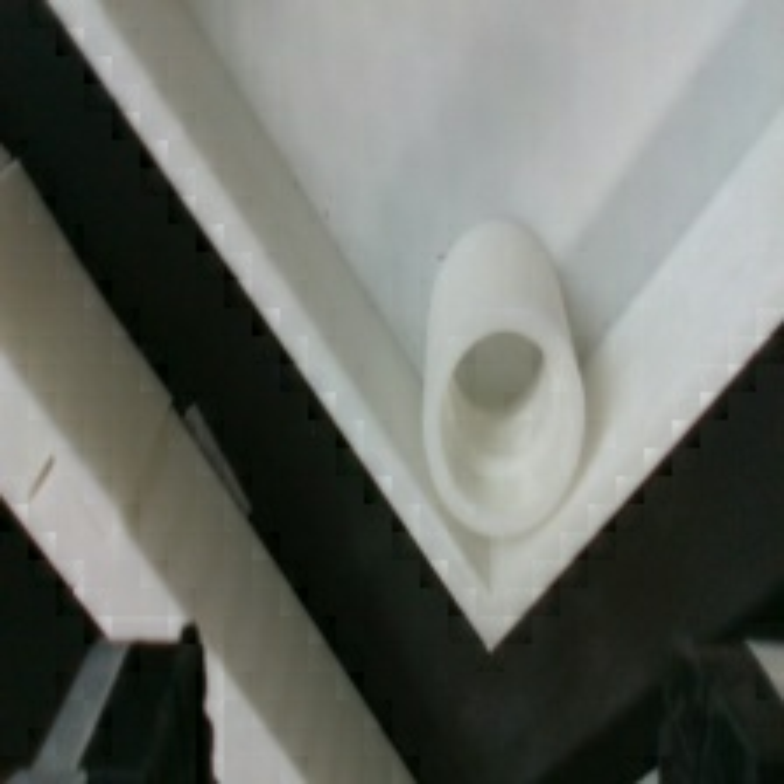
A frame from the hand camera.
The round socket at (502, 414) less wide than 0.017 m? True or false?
False

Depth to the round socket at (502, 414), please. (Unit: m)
0.134 m

